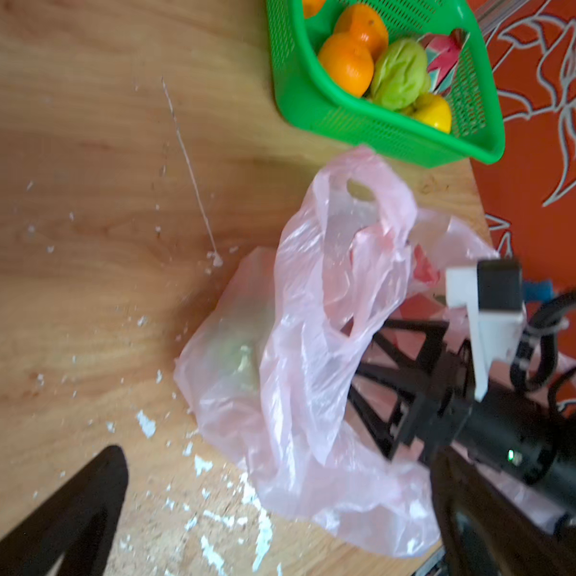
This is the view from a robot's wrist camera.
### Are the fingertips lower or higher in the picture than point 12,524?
higher

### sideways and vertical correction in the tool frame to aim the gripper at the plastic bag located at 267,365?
0.003 m to the left, then 0.039 m down

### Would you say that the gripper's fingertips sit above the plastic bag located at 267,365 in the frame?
no

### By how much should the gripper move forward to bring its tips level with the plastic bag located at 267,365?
0.086 m

